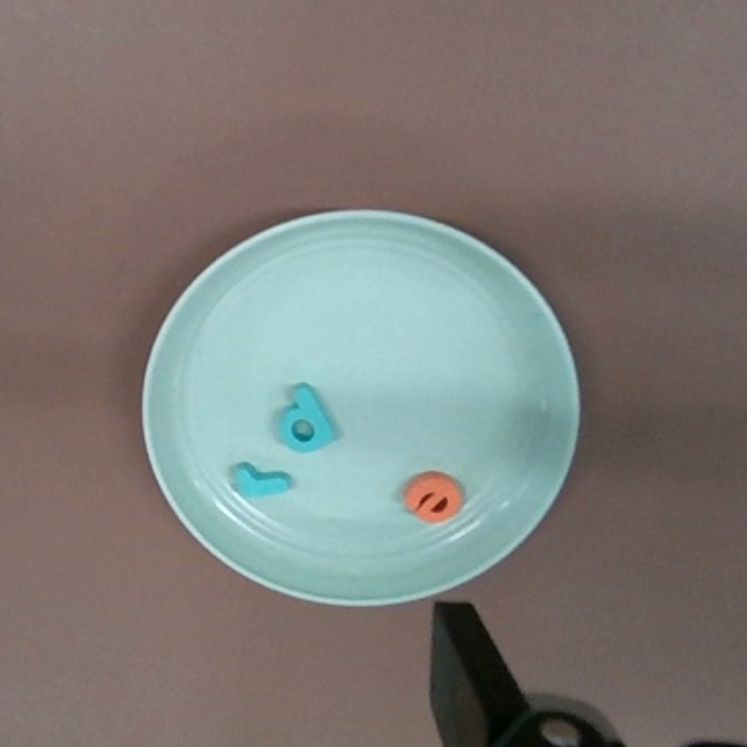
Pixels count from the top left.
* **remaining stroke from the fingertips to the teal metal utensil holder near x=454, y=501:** not in view
* **the green plate near x=363, y=406 side relative to gripper (left/right):** right
